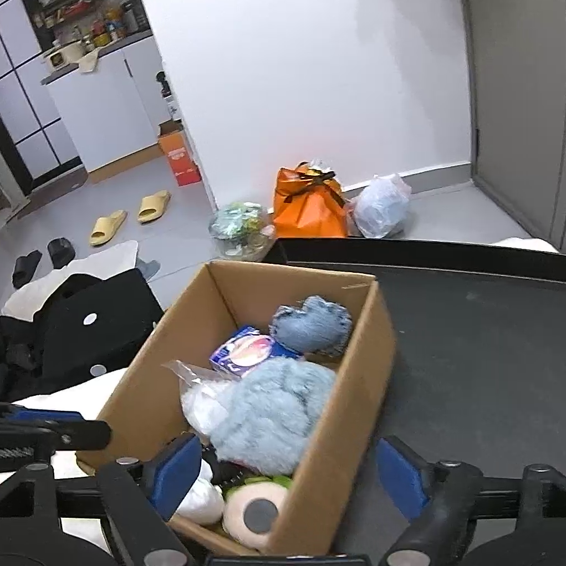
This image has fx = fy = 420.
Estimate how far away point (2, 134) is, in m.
2.131
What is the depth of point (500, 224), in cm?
114.8
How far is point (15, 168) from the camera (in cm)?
231.8
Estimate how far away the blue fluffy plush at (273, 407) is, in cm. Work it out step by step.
True span ≈ 7.8 cm
Endpoints: (247, 466), (295, 359)
Apparent span = √((295 − 247)² + (466 − 359)²) = 117 px
Distance = focal length × true span ÷ apparent span = 420 × 7.8 ÷ 117 = 28.0 cm
